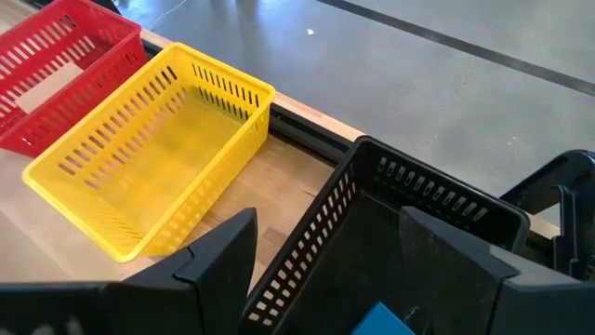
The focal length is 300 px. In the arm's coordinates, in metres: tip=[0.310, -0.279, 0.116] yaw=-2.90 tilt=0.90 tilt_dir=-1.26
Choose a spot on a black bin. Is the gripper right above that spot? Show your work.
Black bin: at (333, 273)
Where the gripper would land: (331, 282)
Gap right in the image: about 0.001 m
Gap up in the image: about 0.006 m
Image right, in the arm's axes = (cos(yaw), sin(yaw)) = (cos(-2.90), sin(-2.90)) = (-0.971, -0.239)
Image up, in the arm's axes = (-sin(yaw), cos(yaw)) = (0.239, -0.971)
Move = gap right * image right + gap up * image up = 0.001 * (-0.971, -0.239) + 0.006 * (0.239, -0.971) = (0.000, -0.006) m
New position = tip + move = (0.310, -0.279) + (0.000, -0.006) = (0.310, -0.285) m
Length of the move = sqrt(0.000^2 + (-0.006)^2) = 0.006 m
Lined up (within 0.02 m)? 0.006 < 0.02, so yes
